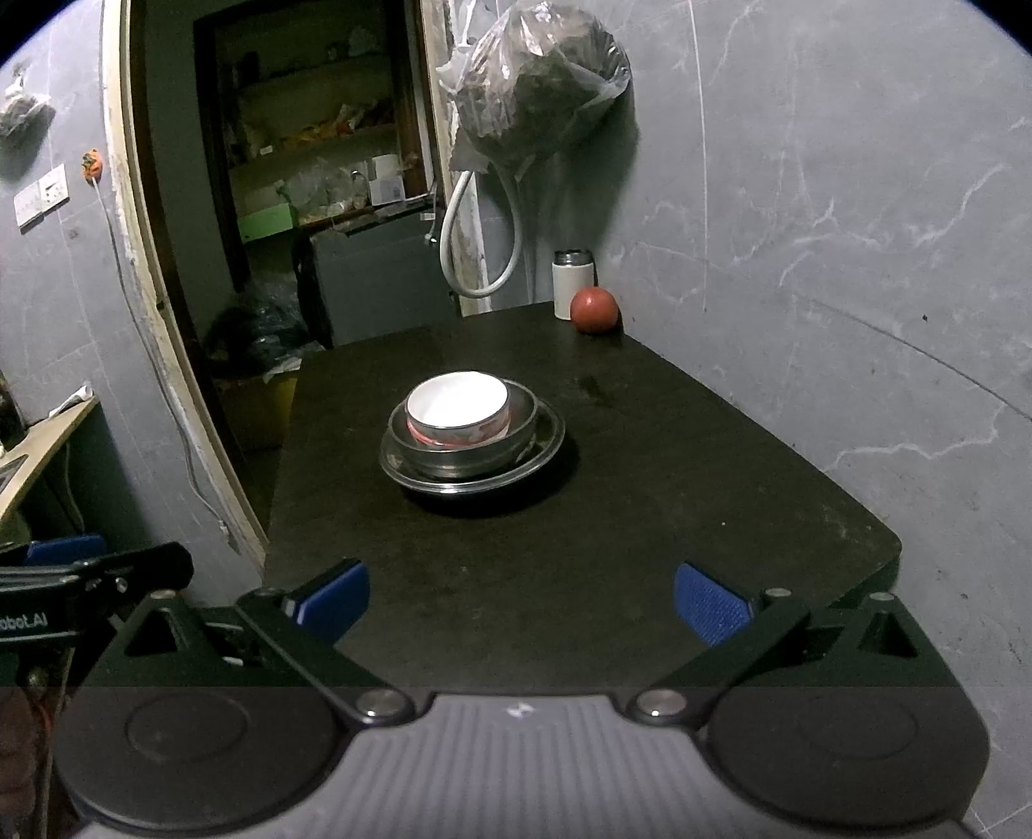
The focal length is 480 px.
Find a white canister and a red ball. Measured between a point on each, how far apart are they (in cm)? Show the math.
White canister: pixel (571, 284), depth ≈ 72.2 cm
Red ball: pixel (594, 310), depth ≈ 66.8 cm
Offset in the image plane ≈ 6.4 cm
Depth offset = 72.2 - 66.8 = 5.4 cm
Total distance = √(offset in the image plane² + depth offset²) = √(6.4² + 5.4²) = 8.4 cm
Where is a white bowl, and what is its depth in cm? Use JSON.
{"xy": [458, 403], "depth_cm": 39.4}
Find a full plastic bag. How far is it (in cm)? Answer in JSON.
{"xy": [535, 90], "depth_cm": 46.8}
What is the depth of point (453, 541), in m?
0.36
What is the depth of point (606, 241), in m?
0.67
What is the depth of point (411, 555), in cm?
35.2
